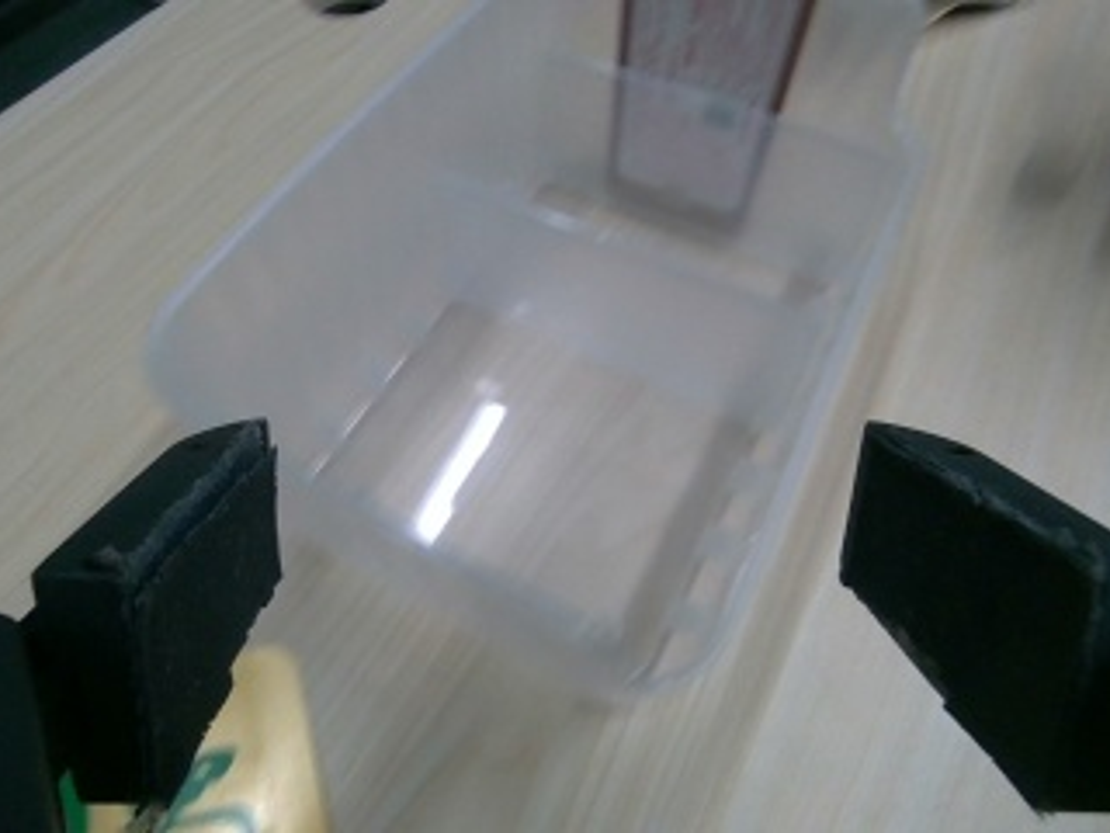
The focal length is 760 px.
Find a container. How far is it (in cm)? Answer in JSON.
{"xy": [535, 355], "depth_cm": 27.5}
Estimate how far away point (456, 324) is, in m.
0.282
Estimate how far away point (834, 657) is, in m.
0.218
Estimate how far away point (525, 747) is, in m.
0.207
